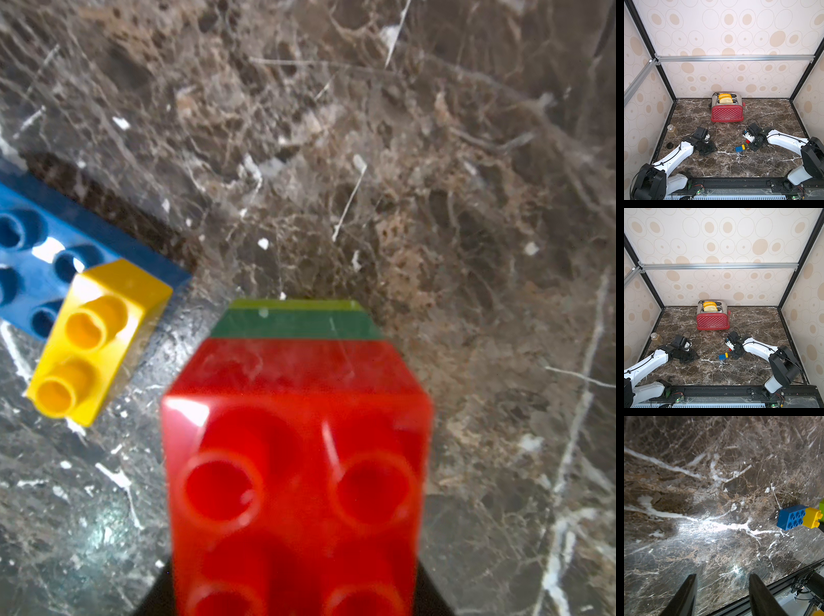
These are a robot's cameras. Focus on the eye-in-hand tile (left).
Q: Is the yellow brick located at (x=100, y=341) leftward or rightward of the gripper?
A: left
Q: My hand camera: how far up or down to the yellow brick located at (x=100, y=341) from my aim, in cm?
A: 5.0 up
